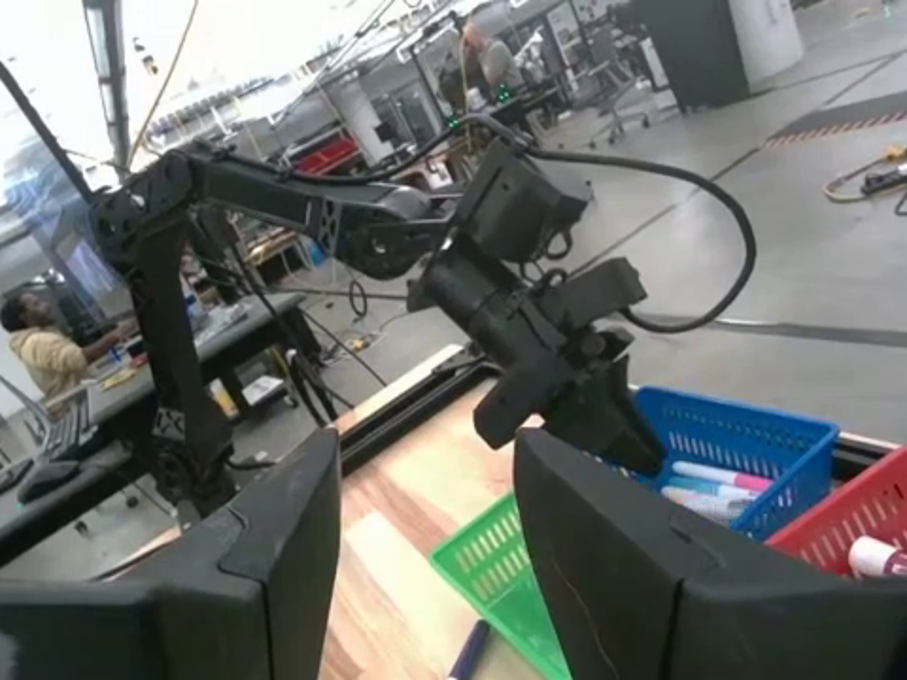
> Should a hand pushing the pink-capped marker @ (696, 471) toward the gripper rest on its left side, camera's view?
no
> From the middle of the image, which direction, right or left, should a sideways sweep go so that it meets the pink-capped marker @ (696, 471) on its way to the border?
right
